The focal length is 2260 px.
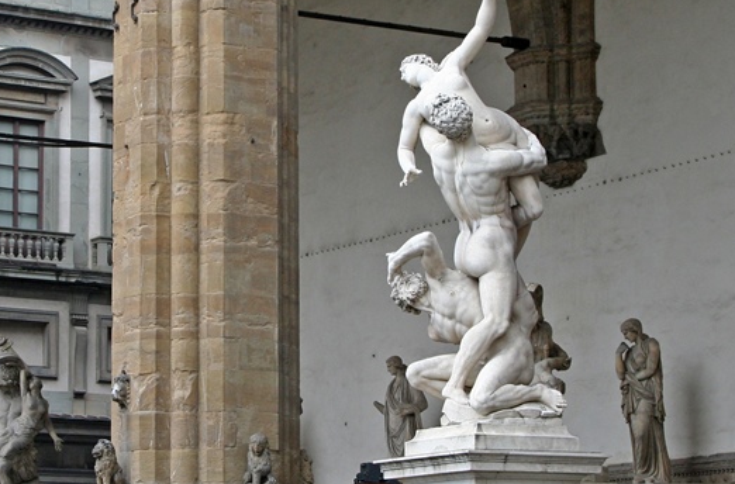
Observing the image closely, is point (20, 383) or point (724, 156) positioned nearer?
point (20, 383)

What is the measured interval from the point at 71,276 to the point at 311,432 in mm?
7843

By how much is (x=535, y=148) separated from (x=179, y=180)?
9.51 ft

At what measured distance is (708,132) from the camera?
77.8ft

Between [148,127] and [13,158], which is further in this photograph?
[13,158]

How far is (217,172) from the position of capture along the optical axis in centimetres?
1441

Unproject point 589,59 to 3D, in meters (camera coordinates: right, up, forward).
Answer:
(2.48, 2.04, 25.49)

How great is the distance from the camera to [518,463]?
38.3 feet

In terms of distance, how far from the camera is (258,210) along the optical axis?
47.7ft

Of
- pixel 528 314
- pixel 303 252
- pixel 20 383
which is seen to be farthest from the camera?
pixel 303 252

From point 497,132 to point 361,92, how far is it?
16.8 meters

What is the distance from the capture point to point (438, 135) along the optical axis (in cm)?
1231

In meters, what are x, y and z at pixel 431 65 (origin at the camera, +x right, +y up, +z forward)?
(0.35, 0.97, 12.45)

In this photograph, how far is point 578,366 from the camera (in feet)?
82.6

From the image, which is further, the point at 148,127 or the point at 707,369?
the point at 707,369

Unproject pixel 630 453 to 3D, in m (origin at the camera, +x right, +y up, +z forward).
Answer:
(2.74, -2.22, 23.93)

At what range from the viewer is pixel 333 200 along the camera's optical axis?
29.4 m

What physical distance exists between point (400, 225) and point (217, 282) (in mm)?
14018

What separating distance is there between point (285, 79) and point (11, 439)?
5.19 metres

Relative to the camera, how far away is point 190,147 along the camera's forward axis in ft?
47.4

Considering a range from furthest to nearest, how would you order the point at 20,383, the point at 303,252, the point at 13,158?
1. the point at 13,158
2. the point at 303,252
3. the point at 20,383

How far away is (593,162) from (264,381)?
37.9 ft

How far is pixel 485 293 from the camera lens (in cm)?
1215
